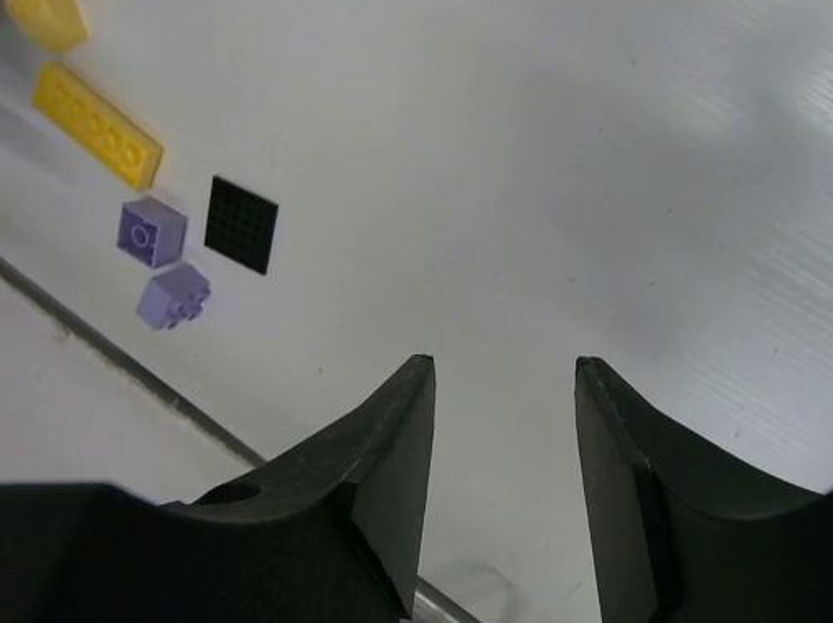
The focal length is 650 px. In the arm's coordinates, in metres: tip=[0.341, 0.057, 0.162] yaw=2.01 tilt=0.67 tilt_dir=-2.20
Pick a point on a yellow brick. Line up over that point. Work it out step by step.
Yellow brick: pixel (65, 99)
Where the gripper would land: (640, 227)
Error right in the picture ≈ -0.361 m
Error up in the picture ≈ 0.062 m
Picture right, in the arm's axes = (cos(yaw), sin(yaw)) = (cos(2.01), sin(2.01)) = (-0.425, 0.905)
Picture up, in the arm's axes = (-sin(yaw), cos(yaw)) = (-0.905, -0.425)
Move = error right · picture right + error up · picture up = -0.361 · (-0.425, 0.905) + 0.062 · (-0.905, -0.425) = (0.097, -0.353) m
New position = tip + move = (0.341, 0.057) + (0.097, -0.353) = (0.438, -0.296) m
Length of the move = √(0.097² + (-0.353)²) = 0.366 m
Lined up before moving (within 0.02 m)? 0.366 ≥ 0.02, so no
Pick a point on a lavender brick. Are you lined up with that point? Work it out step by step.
Lavender brick: pixel (152, 229)
Where the gripper would land: (640, 227)
Error right in the picture ≈ -0.297 m
Error up in the picture ≈ -0.016 m
Picture right, in the arm's axes = (cos(yaw), sin(yaw)) = (cos(2.01), sin(2.01)) = (-0.425, 0.905)
Picture up, in the arm's axes = (-sin(yaw), cos(yaw)) = (-0.905, -0.425)
Move = error right · picture right + error up · picture up = -0.297 · (-0.425, 0.905) + (-0.016) · (-0.905, -0.425) = (0.141, -0.262) m
New position = tip + move = (0.341, 0.057) + (0.141, -0.262) = (0.482, -0.205) m
Length of the move = √(0.141² + (-0.262)²) = 0.298 m
Lined up (within 0.02 m)? 0.298 ≥ 0.02, so no
